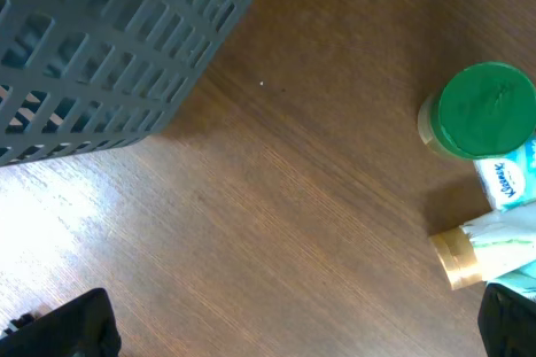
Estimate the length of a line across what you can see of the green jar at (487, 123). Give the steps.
Real span ≈ 6.3 cm
Edges: (451, 80), (511, 151)
Span in the image = √((511 − 451)² + (151 − 80)²) = 93 px
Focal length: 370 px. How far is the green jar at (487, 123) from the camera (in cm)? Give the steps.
Distance from the camera = focal length × real span ÷ span in the image = 370 × 6.3 ÷ 93 = 25.1 cm
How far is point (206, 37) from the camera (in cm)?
29.8
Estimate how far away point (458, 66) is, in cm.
33.4
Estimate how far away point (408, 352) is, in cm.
34.9
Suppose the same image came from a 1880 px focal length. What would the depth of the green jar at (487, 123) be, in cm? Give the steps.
Distance from the camera = focal length × real span ÷ span in the image = 1880 × 6.3 ÷ 93 = 127.4 cm
